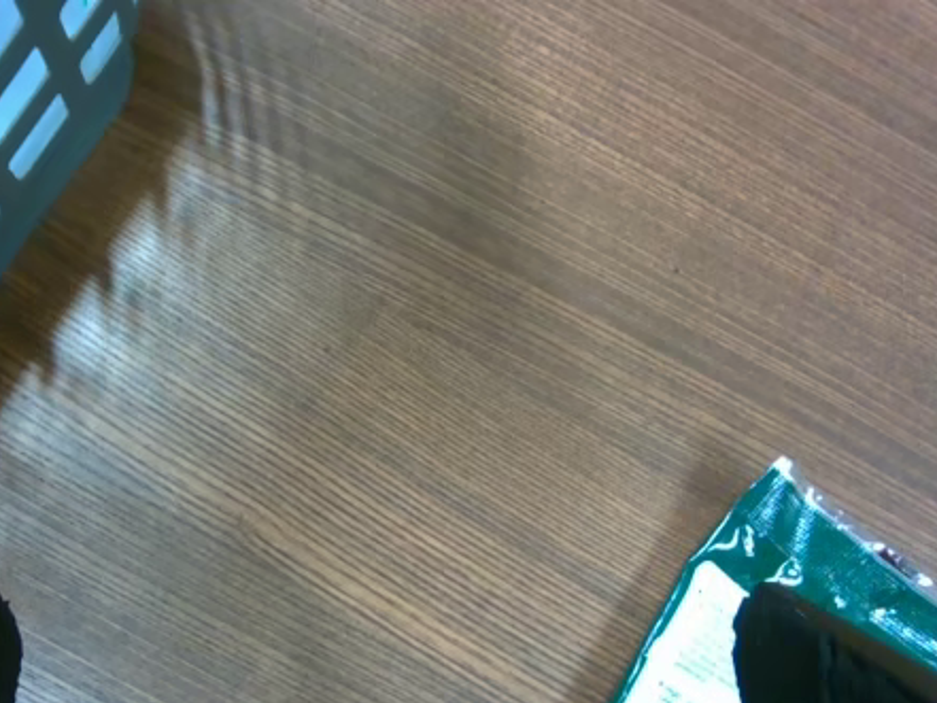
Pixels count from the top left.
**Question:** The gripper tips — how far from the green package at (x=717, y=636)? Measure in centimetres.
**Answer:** approx. 19.5 centimetres

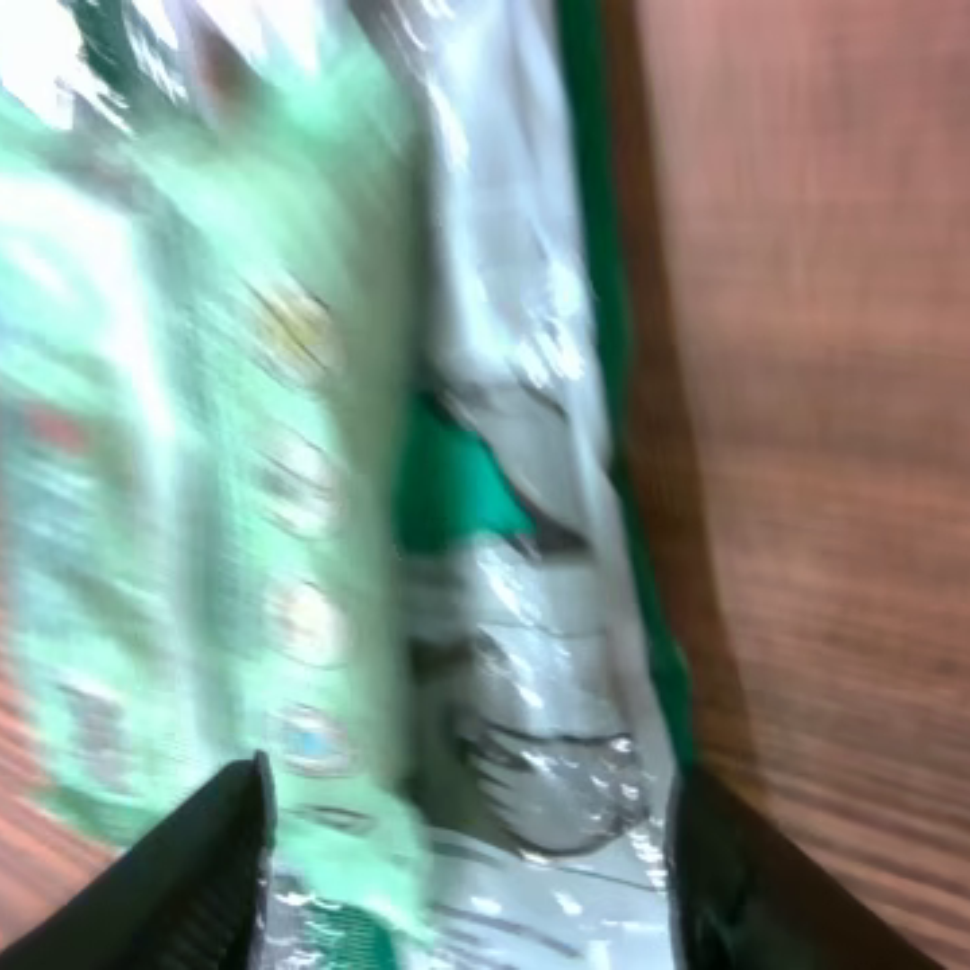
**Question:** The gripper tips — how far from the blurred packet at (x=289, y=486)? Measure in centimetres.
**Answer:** approx. 4.6 centimetres

